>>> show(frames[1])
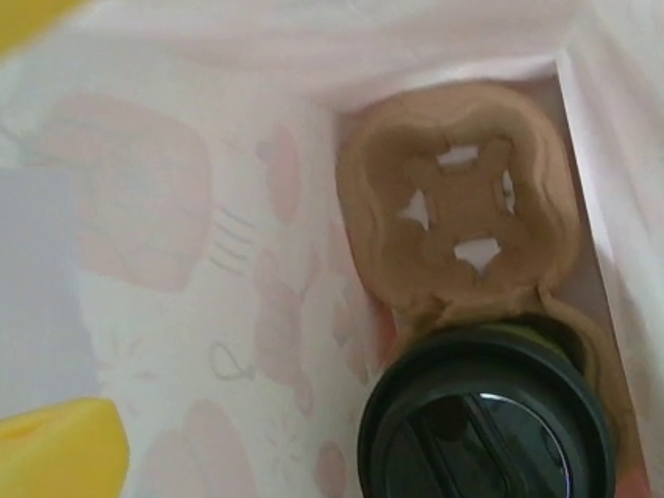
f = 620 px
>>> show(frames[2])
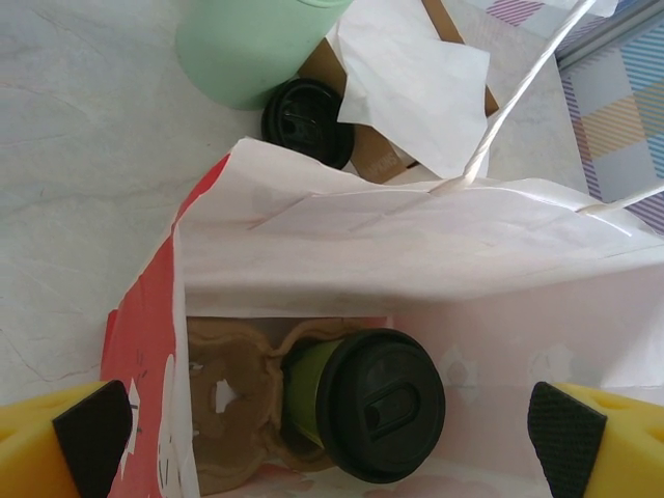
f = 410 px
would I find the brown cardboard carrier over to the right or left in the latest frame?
left

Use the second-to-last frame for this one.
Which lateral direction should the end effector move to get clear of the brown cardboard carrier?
left

